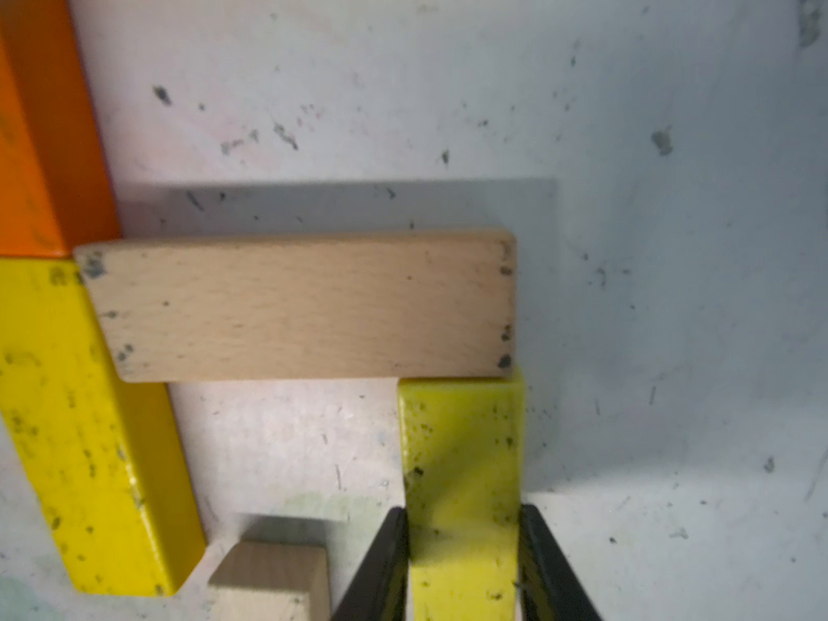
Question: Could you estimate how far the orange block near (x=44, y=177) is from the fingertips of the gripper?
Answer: 0.113 m

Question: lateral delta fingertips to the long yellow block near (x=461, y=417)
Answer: right by 0.001 m

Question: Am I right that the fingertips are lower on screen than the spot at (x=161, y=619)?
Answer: no

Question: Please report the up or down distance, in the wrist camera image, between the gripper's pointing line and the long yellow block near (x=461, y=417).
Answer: up by 0.035 m

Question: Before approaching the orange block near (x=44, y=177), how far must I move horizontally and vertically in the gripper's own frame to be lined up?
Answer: left by 0.079 m / up by 0.081 m

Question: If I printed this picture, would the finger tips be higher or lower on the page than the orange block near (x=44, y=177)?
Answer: lower

